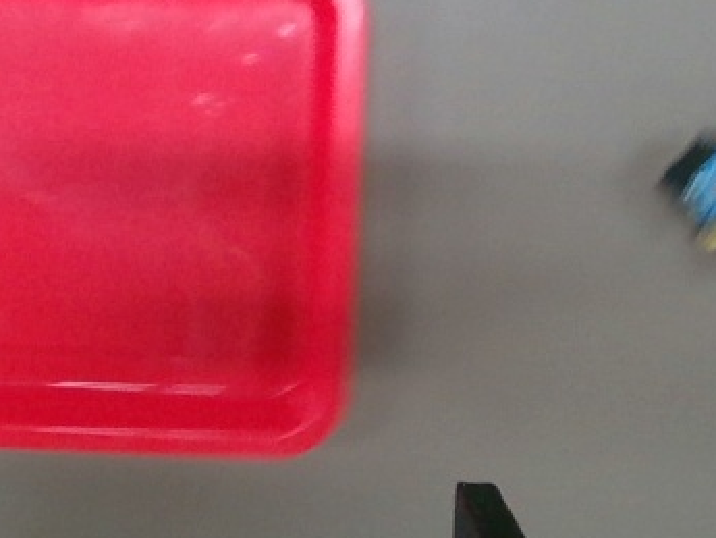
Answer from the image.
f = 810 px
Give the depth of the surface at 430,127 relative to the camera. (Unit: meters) 0.424m.
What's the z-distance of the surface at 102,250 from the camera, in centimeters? 42.9cm.
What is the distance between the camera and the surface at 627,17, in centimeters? 41.5cm.
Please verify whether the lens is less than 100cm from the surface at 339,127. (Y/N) Y.
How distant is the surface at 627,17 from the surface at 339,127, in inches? 6.2in.
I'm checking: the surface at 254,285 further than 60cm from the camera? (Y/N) N.
